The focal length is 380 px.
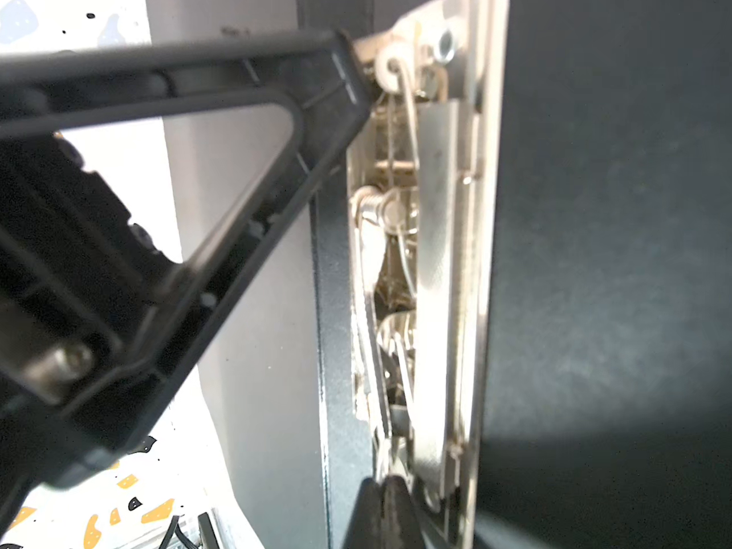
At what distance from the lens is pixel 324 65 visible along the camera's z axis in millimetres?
67

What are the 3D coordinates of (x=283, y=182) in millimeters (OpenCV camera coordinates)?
(-15, -16, 73)

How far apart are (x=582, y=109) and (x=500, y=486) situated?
0.068 metres

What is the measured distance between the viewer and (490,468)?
7.9 centimetres

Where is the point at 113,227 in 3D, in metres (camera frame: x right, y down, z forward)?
(-0.052, -0.009, 0.083)

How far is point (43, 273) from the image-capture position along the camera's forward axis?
6.3 cm

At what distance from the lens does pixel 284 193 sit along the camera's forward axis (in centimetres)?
7.4

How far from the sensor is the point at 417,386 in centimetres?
8.8

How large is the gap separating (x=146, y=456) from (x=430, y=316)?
0.710 metres

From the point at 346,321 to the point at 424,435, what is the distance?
0.124 feet

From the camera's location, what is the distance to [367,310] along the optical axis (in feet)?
0.319

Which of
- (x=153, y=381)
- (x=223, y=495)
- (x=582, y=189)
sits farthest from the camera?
(x=223, y=495)

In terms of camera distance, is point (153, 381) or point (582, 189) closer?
point (582, 189)

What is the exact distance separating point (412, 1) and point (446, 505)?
0.337 ft

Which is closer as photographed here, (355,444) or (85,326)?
(85,326)

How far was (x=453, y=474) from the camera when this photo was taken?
87mm

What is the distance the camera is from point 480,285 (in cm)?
7.3

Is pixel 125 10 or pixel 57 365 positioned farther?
pixel 125 10

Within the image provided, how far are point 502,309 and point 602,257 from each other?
22 mm

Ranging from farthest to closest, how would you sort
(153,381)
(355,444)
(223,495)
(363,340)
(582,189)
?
(223,495) > (355,444) > (363,340) > (153,381) > (582,189)

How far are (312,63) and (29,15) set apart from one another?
486 millimetres

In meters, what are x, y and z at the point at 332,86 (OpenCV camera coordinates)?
(-0.006, -0.031, 0.068)

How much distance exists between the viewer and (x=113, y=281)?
76 millimetres
